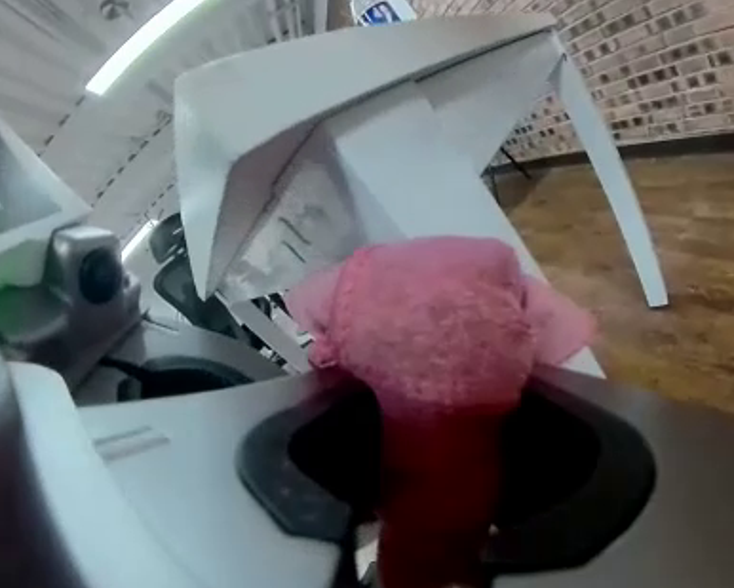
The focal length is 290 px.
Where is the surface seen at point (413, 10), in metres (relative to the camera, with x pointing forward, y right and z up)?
(1.302, 0.181, 1.826)

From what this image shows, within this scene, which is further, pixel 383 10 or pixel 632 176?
pixel 632 176

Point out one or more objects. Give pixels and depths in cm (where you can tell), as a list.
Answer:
- cloth (428, 330): 7.1 cm
- table (388, 99)

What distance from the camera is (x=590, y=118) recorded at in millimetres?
332

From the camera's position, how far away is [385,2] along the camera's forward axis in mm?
304

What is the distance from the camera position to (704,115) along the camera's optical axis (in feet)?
1.402

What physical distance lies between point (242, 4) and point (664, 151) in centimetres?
376.0

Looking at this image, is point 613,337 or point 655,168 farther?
point 655,168

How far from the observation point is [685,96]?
0.446 metres

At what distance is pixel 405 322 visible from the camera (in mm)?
73

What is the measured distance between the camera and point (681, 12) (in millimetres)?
243

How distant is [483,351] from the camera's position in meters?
0.067

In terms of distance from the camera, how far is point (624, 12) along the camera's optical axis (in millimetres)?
408

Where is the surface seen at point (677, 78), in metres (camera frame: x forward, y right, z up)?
(0.427, 1.063, 0.706)

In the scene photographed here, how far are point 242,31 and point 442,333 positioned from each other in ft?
13.538

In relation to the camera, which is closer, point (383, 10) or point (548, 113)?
point (383, 10)

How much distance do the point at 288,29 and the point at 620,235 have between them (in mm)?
3945

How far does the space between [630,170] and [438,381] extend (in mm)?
1489
